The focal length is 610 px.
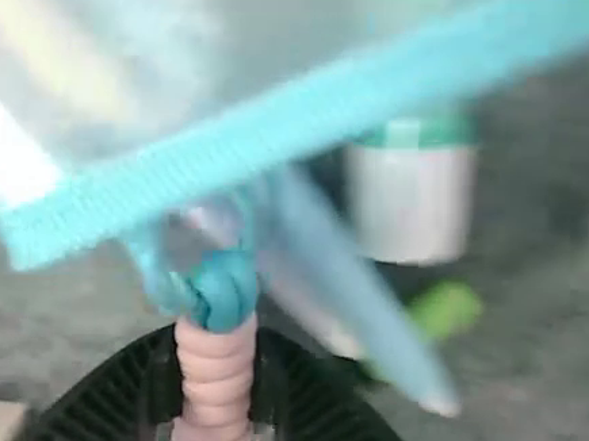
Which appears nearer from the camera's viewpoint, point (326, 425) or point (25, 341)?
point (326, 425)

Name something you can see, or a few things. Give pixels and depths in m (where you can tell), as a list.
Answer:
- teal pen (347, 284): 0.122 m
- green band (446, 310)

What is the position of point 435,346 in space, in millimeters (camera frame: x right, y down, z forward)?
(33, 29, 142)

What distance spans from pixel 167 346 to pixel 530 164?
8.3 centimetres

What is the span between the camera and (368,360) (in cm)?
13.5

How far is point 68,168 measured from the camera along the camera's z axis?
12.2cm

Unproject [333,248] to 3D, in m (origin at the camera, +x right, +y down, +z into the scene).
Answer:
(0.008, 0.005, 0.121)

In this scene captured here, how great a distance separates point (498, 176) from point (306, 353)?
5.4cm

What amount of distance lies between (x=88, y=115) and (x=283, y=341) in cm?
6.0

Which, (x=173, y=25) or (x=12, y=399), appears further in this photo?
(x=12, y=399)

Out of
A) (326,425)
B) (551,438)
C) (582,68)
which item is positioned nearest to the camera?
(326,425)

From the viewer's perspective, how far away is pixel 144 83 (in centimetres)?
11.9

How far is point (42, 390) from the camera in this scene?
0.458 ft

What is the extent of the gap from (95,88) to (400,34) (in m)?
0.060

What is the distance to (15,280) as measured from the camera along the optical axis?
13.0cm

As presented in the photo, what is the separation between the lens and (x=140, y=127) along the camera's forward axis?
0.121 m

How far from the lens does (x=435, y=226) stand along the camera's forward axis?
0.121 m

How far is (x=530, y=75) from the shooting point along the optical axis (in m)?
0.125
